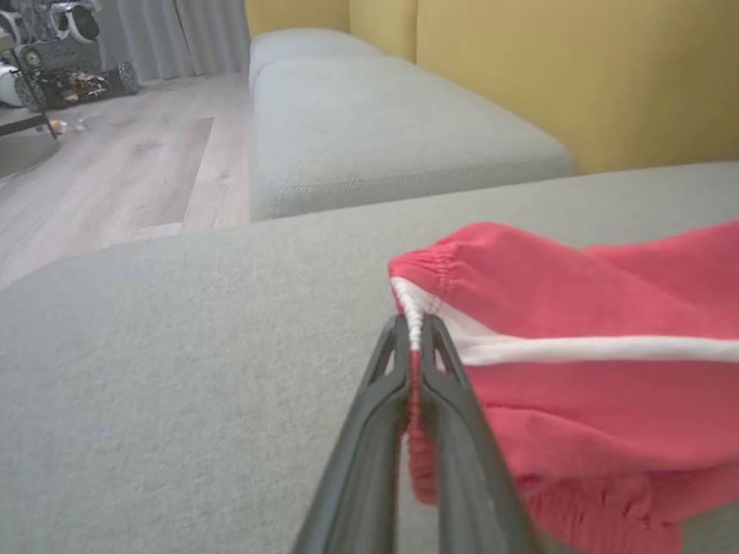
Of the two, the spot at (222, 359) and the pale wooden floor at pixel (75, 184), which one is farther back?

the pale wooden floor at pixel (75, 184)

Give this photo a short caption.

Gripper holding fabric on a sofa

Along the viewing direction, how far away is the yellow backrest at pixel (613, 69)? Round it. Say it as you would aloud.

fifty-eight centimetres

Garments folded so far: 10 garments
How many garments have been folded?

10 garments have been folded so far.

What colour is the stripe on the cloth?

The stripe is white.

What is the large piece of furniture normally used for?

Sitting or lounging

